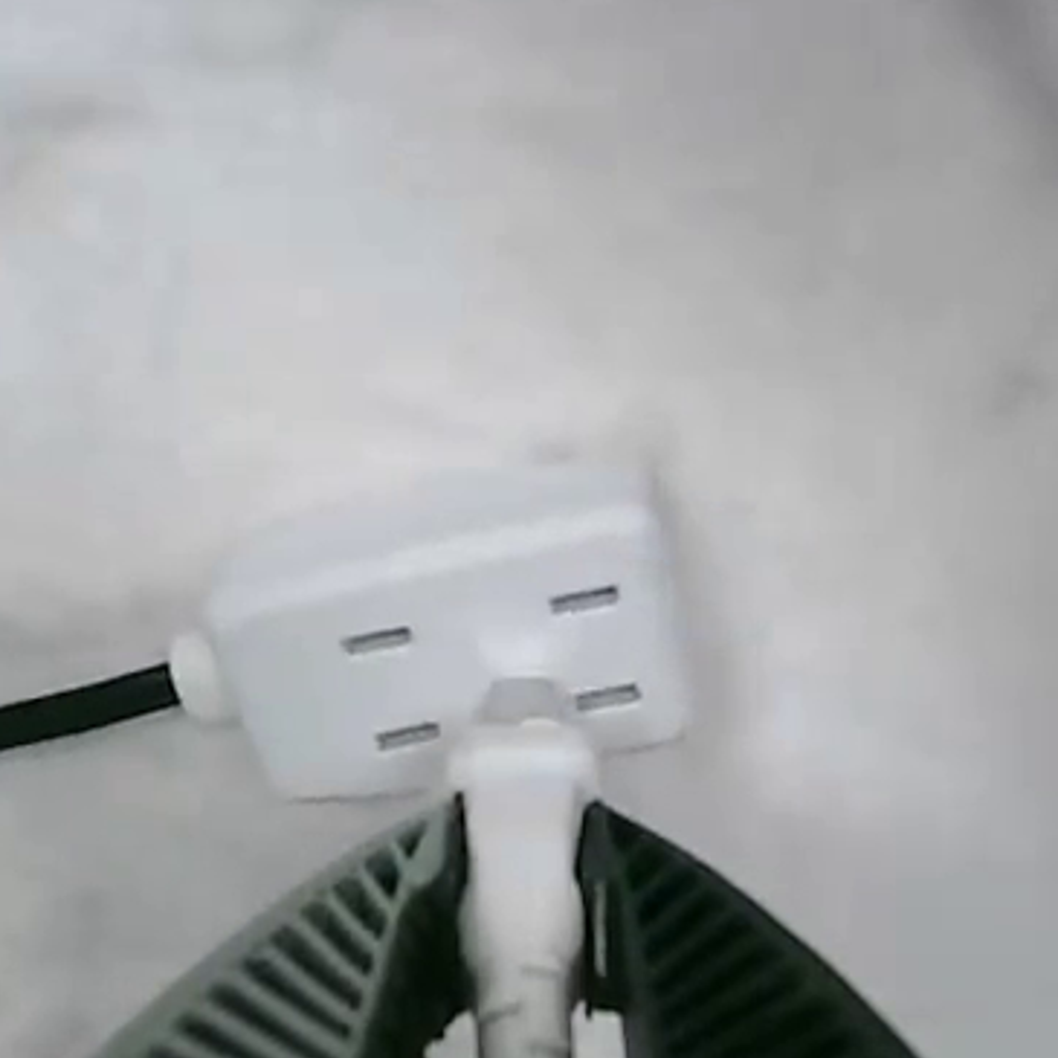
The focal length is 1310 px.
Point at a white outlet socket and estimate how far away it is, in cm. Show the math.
Pixel: (360, 627)
Edge pixels: (219, 676), (672, 589)
Apparent size = sqrt((672 - 219)**2 + (676 - 589)**2) = 461 px
Real size ~ 5.0 cm
Depth = focal length * real size / apparent size = 1310 * 5.0 / 461 = 14.2 cm
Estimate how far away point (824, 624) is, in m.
0.158
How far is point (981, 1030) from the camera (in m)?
0.194
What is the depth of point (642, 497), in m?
0.140
